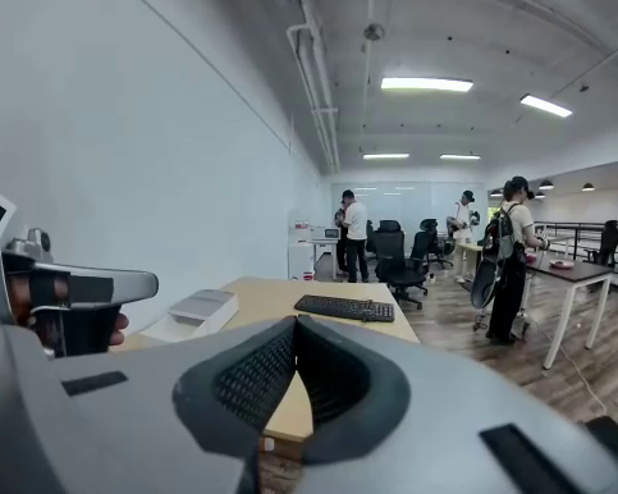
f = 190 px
Question: What depth does the camera see pixel (367, 170) at, in m?
Answer: around 5.38 metres

Question: How much distance separates the camera from the keyboard at (344, 306), in m?
Answer: around 0.88 metres

Question: Find which of pixel (218, 325) and pixel (358, 209) lies farther from the camera.
Answer: pixel (358, 209)

Question: Tell me how far into the scene pixel (312, 182) sits, measured from the camera. [m]
Answer: around 4.14 metres

Question: please estimate depth for pixel (259, 92)
[m]
Answer: around 1.42 metres

Question: depth of pixel (220, 247)
[m]
Answer: around 1.13 metres

Question: Compute the depth of pixel (384, 247) in camera coordinates. [m]
Answer: around 2.57 metres

